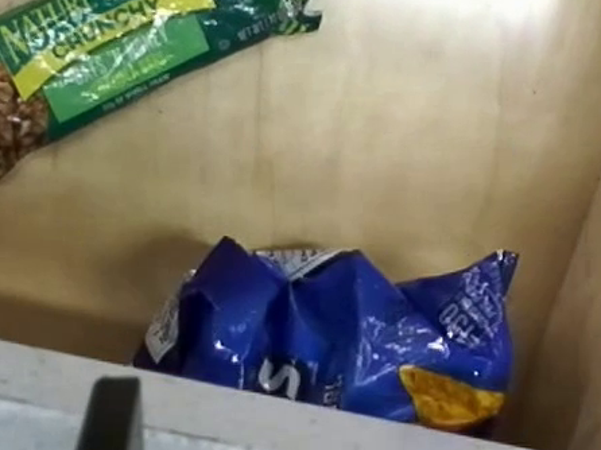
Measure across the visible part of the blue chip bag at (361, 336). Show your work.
Real size ≈ 11.9 cm
Endpoints: (149, 326), (512, 344)
Size in pixels = √((512 - 149)² + (344 - 326)²) = 363 px
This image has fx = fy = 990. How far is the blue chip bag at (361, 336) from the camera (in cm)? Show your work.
Distance from the camera = focal length · real size / size in pixels = 990 · 11.9 / 363 = 32.5 cm
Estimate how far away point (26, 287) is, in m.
0.348
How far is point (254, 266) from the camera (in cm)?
31.8
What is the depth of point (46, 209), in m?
0.342
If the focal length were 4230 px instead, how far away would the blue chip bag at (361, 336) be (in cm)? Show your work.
Distance from the camera = focal length · real size / size in pixels = 4230 · 11.9 / 363 = 138.7 cm
